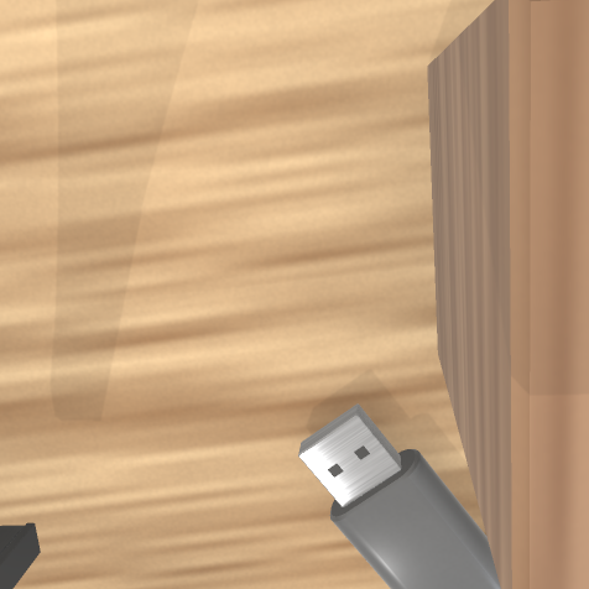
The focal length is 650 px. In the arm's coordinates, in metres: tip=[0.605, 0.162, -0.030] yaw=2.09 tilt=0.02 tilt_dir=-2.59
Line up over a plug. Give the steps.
Plug: pixel (397, 509)
Where the gripper would land: (384, 499)
Gap right in the picture ≈ 0.001 m
Gap up in the picture ≈ -0.002 m
Picture right, in the arm's axes = (cos(yaw), sin(yaw)) = (cos(2.09), sin(2.09)) = (-0.496, 0.868)
Picture up, in the arm's axes = (-sin(yaw), cos(yaw)) = (-0.868, -0.496)
Move = gap right × picture right + gap up × picture up = 0.001 × (-0.496, 0.868) + (-0.002) × (-0.868, -0.496) = (0.001, 0.002) m
New position = tip + move = (0.605, 0.162) + (0.001, 0.002) = (0.606, 0.164) m
Length of the move = √(0.001² + 0.002²) = 0.002 m
Lined up before moving (within 0.02 m)? 0.002 < 0.02, so yes
